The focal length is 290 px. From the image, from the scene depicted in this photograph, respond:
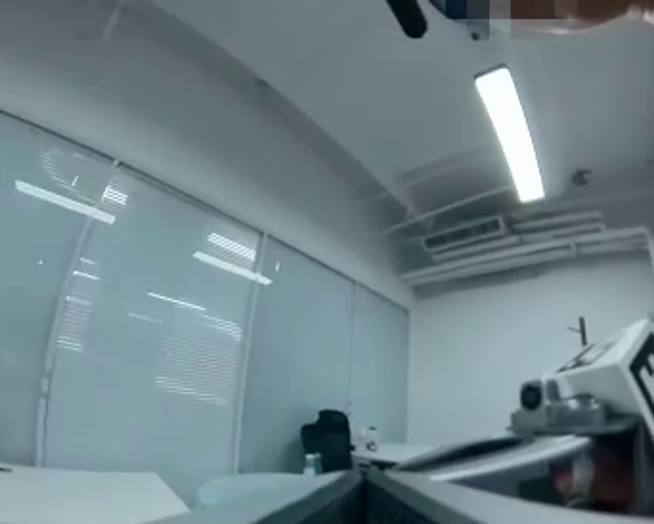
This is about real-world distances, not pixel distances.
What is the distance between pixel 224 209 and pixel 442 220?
108.91 inches

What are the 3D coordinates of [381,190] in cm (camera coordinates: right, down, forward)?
(67.6, -92.1, 368.2)

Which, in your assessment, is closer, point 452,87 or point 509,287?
point 452,87

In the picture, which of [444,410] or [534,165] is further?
[444,410]

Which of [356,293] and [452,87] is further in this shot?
[356,293]

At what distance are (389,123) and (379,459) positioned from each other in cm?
322.4

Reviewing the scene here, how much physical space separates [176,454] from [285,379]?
1060 millimetres

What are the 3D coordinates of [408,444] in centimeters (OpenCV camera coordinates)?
(109.5, 240.7, 323.1)

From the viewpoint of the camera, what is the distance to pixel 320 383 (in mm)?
2568

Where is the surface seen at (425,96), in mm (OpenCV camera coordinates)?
(816, -1466, 2377)

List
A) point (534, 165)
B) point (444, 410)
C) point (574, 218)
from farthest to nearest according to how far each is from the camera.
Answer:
1. point (444, 410)
2. point (574, 218)
3. point (534, 165)

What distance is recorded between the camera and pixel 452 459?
0.142 m

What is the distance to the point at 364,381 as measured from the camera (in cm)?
301.7

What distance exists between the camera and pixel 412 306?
4104mm

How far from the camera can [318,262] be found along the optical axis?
9.559 feet

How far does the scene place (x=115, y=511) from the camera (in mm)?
688

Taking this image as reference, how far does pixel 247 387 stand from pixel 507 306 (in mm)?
3303

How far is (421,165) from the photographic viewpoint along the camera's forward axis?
3.056m

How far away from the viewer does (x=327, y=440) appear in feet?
7.354

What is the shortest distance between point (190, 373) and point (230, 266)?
0.857 metres

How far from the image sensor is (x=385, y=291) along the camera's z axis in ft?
11.863

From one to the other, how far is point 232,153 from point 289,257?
1022mm

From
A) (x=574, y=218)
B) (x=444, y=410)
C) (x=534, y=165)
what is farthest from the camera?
(x=444, y=410)
